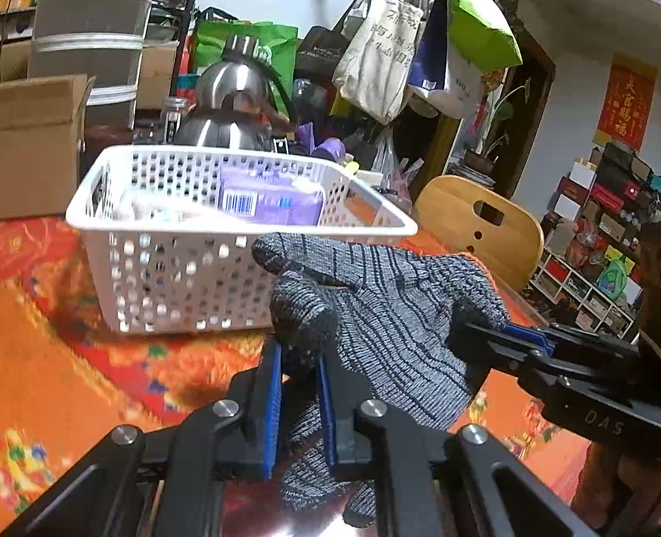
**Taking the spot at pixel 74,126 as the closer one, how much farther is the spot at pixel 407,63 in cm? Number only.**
49.7

